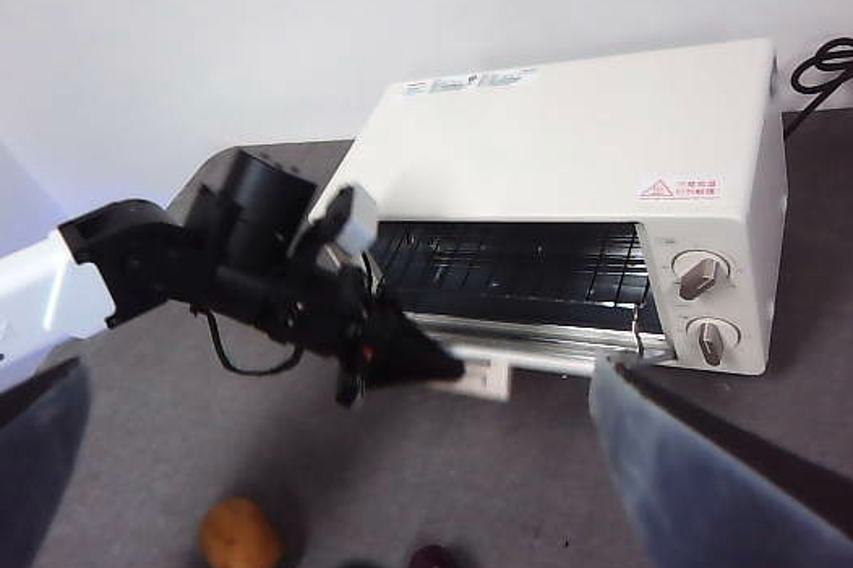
fingertips → the potato located at (242, 546) - 55 mm
